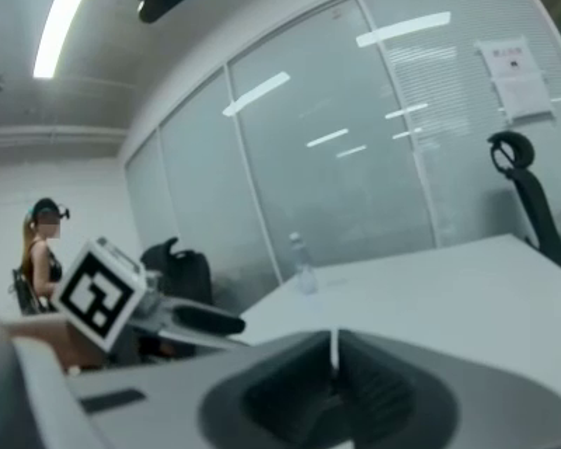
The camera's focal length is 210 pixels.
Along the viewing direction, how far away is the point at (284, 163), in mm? About 1374 millimeters
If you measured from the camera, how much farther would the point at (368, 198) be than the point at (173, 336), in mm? About 932 millimeters
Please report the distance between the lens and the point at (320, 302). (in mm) About 659 millimeters
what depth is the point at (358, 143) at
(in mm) About 1083 millimeters
